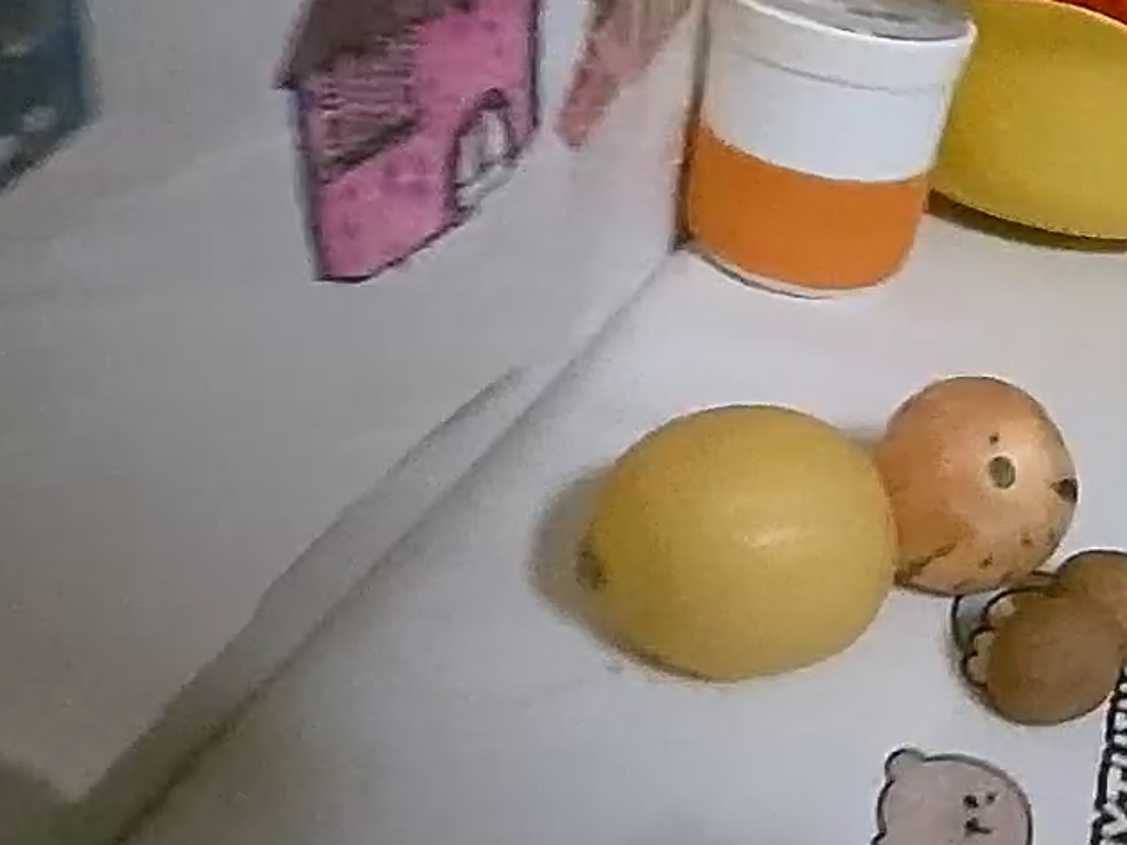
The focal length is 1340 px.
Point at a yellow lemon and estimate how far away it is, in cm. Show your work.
Pixel: (743, 542)
Edges: (580, 567), (892, 518)
Size in pixels = sqrt((892 - 580)^2 + (567 - 518)^2) = 316 px
Actual size ≈ 6.3 cm
Depth = focal length * actual size / size in pixels = 1340 * 6.3 / 316 = 26.7 cm
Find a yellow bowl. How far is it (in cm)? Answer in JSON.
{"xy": [1083, 130], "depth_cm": 42.1}
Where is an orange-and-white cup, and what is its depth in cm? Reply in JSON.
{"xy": [833, 63], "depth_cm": 36.6}
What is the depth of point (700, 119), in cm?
40.9
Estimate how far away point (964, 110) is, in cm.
43.6
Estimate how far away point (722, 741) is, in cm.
26.6
